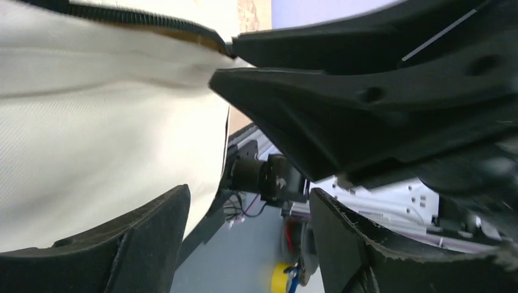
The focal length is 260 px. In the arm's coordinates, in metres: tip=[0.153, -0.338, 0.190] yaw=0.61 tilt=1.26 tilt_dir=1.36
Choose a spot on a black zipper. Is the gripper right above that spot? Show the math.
Black zipper: at (115, 16)
Spot straight below the gripper: (127, 174)
Error right in the image ≈ -0.042 m
Error up in the image ≈ 0.086 m
Image right, in the arm's axes = (cos(yaw), sin(yaw)) = (cos(0.61), sin(0.61)) = (0.820, 0.573)
Image up, in the arm's axes = (-sin(yaw), cos(yaw)) = (-0.573, 0.820)
Move = error right * image right + error up * image up = -0.042 * (0.820, 0.573) + 0.086 * (-0.573, 0.820) = (-0.084, 0.046) m
Goal = tip + move = (0.153, -0.338) + (-0.084, 0.046) = (0.069, -0.292) m
Length of the move = sqrt((-0.084)^2 + 0.046^2) = 0.096 m
Lined up (within 0.02 m)? 0.096 >= 0.02, so no
